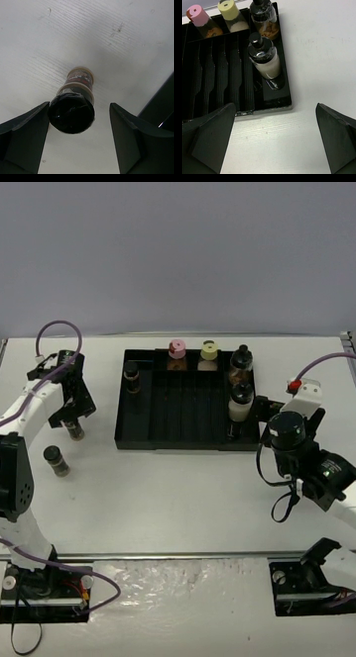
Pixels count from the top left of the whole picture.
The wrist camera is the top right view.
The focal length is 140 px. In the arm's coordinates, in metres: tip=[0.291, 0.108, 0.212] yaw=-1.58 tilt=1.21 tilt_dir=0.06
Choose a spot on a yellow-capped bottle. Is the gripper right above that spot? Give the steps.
Yellow-capped bottle: pixel (232, 14)
Going straight down, the gripper lands at: (291, 124)
Offset right in the image ≈ -0.139 m
Offset up in the image ≈ 0.281 m
Image right, in the arm's axes = (cos(yaw), sin(yaw)) = (cos(-1.58), sin(-1.58)) = (-0.009, -1.000)
Image up, in the arm's axes = (-sin(yaw), cos(yaw)) = (1.000, -0.009)
Move = offset right × image right + offset up × image up = -0.139 × (-0.009, -1.000) + 0.281 × (1.000, -0.009) = (0.282, 0.136) m
Target = tip + move = (0.291, 0.108) + (0.282, 0.136) = (0.573, 0.244) m
Distance to move = √(0.282² + 0.136²) = 0.313 m
Lined up (within 0.02 m)? 0.313 ≥ 0.02, so no
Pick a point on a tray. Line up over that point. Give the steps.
Tray: pixel (214, 72)
Going straight down, the gripper lands at: (291, 124)
Offset right in the image ≈ -0.221 m
Offset up in the image ≈ 0.151 m
Image right, in the arm's axes = (cos(yaw), sin(yaw)) = (cos(-1.58), sin(-1.58)) = (-0.009, -1.000)
Image up, in the arm's axes = (-sin(yaw), cos(yaw)) = (1.000, -0.009)
Move = offset right × image right + offset up × image up = -0.221 × (-0.009, -1.000) + 0.151 × (1.000, -0.009) = (0.153, 0.220) m
Target = tip + move = (0.291, 0.108) + (0.153, 0.220) = (0.444, 0.328) m
Distance to move = √(0.153² + 0.220²) = 0.268 m
Already lined up (within 0.02 m)? 0.268 ≥ 0.02, so no
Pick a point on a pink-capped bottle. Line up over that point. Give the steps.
Pink-capped bottle: pixel (201, 21)
Going straight down, the gripper lands at: (291, 124)
Offset right in the image ≈ -0.232 m
Offset up in the image ≈ 0.273 m
Image right, in the arm's axes = (cos(yaw), sin(yaw)) = (cos(-1.58), sin(-1.58)) = (-0.009, -1.000)
Image up, in the arm's axes = (-sin(yaw), cos(yaw)) = (1.000, -0.009)
Move = offset right × image right + offset up × image up = -0.232 × (-0.009, -1.000) + 0.273 × (1.000, -0.009) = (0.275, 0.230) m
Target = tip + move = (0.291, 0.108) + (0.275, 0.230) = (0.566, 0.338) m
Distance to move = √(0.275² + 0.230²) = 0.359 m
Already lined up (within 0.02 m)? 0.359 ≥ 0.02, so no
